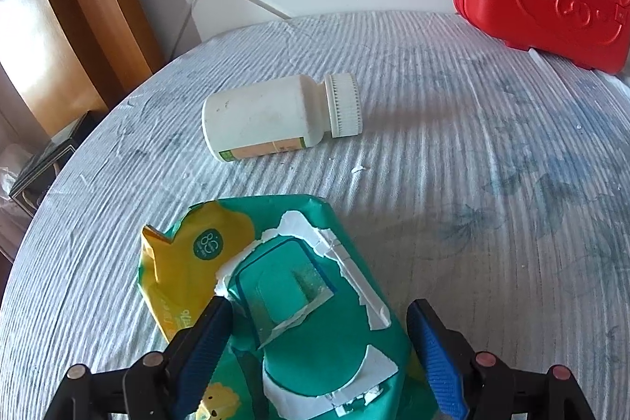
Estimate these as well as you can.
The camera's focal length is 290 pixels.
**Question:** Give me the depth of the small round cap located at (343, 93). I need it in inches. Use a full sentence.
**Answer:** The estimated depth of the small round cap located at (343, 93) from the camera is 6.4 in.

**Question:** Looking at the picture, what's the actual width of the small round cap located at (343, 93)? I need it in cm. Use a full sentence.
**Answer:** The width across the small round cap located at (343, 93) works out to 1.9 cm.

